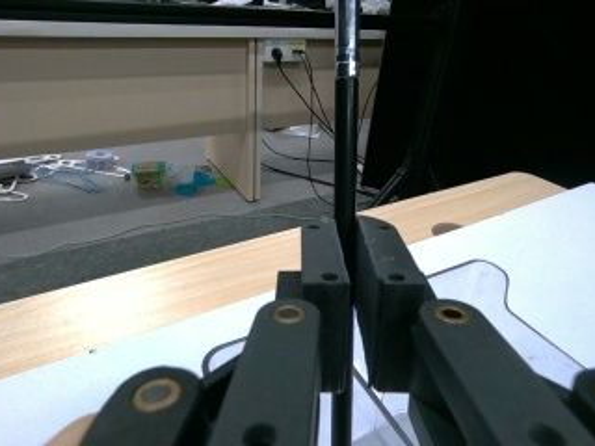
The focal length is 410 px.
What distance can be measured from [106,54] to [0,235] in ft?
2.607

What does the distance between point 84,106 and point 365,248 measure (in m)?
1.497

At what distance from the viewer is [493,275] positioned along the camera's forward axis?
16.9 cm

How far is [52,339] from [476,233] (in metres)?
0.370

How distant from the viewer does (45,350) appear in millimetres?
277

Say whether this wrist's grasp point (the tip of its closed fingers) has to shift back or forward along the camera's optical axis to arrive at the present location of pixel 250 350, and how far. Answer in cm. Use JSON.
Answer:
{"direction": "back", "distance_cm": 5.0}

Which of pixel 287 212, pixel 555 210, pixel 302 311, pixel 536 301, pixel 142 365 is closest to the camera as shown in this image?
pixel 302 311

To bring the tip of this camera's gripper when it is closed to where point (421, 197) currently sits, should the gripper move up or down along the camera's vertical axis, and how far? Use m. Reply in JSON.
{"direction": "up", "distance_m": 0.039}

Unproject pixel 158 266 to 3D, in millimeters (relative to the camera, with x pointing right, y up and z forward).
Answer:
(-122, -39, 361)

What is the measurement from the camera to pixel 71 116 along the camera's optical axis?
4.429ft

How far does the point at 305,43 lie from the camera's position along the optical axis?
1495 mm

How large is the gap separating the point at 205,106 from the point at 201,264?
1.258m

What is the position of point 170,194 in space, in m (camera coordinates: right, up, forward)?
(-0.575, 0.131, 1.853)

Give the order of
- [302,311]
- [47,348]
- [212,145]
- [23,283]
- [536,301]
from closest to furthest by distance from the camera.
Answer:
[302,311] < [47,348] < [536,301] < [23,283] < [212,145]

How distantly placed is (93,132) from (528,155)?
140.5cm

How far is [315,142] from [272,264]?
68.42 inches

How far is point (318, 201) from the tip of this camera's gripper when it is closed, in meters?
1.739

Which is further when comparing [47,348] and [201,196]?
[201,196]

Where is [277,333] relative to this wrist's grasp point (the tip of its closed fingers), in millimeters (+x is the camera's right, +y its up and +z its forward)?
(-17, -11, -46)

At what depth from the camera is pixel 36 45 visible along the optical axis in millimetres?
1206

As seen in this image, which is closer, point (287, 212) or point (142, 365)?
point (142, 365)

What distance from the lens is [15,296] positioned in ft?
4.122

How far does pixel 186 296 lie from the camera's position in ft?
1.078

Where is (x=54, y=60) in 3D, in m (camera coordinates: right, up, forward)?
(-0.734, 0.494, 1.244)

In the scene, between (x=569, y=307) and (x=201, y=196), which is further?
(x=201, y=196)

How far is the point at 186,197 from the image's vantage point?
5.999 ft

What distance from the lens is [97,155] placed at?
2148mm
